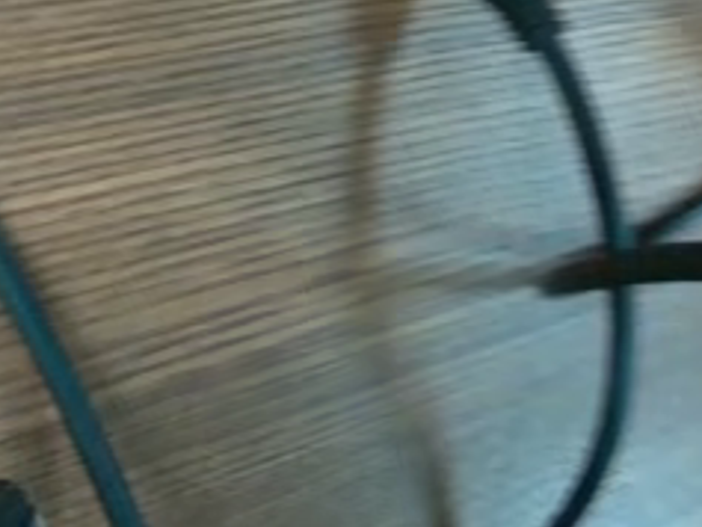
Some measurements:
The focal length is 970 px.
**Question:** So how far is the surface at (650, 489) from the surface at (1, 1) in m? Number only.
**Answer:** 0.194

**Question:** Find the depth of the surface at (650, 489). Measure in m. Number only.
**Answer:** 0.251

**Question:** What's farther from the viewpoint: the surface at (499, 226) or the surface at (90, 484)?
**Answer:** surface at (499, 226)

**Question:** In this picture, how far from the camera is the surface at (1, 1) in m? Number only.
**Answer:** 0.165

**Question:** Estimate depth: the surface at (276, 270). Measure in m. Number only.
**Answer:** 0.195

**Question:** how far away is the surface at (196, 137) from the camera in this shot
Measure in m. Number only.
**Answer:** 0.184

